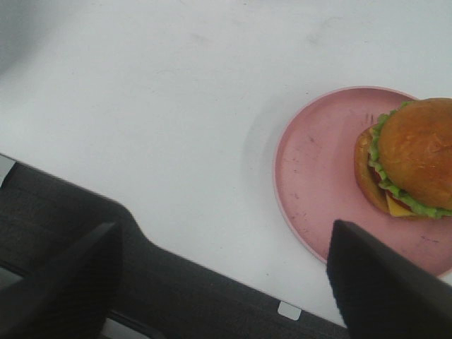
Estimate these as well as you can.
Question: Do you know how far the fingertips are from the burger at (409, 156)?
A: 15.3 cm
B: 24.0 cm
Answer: B: 24.0 cm

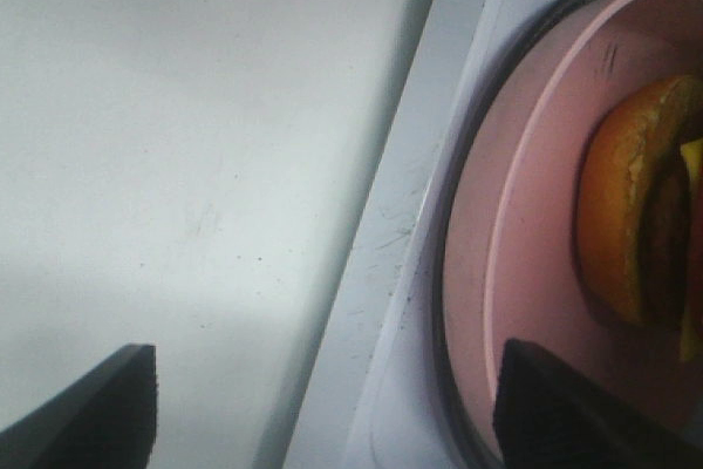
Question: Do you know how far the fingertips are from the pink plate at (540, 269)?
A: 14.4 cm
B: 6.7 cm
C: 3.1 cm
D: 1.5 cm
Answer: A: 14.4 cm

